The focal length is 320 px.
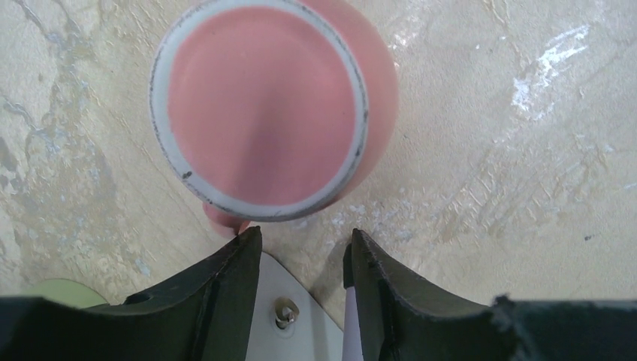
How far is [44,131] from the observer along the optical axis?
203 mm

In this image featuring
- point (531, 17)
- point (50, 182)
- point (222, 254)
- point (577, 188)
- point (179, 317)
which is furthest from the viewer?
point (50, 182)

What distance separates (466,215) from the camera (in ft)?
0.614

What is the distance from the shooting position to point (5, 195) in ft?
0.728

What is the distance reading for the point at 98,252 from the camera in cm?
22.8

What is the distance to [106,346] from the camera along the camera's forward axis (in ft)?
0.150

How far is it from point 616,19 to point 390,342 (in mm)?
184

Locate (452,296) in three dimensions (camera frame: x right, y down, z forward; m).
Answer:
(0.032, 0.028, 0.079)

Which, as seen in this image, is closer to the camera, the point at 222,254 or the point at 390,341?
the point at 390,341

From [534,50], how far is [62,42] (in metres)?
0.257

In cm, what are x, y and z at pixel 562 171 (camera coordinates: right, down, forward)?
(13.0, -0.7, 17.3)

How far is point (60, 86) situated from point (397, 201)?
0.214 m

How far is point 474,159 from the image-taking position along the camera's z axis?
177 millimetres

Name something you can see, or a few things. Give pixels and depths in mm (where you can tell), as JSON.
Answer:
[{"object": "handle", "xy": [226, 218]}, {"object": "pink mug", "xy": [264, 105]}, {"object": "tabletop", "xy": [526, 189], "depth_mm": 179}]

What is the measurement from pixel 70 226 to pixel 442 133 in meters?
0.253

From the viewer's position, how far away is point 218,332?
3.34 inches

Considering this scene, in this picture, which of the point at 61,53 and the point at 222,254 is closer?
the point at 222,254

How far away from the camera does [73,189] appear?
8.42 inches
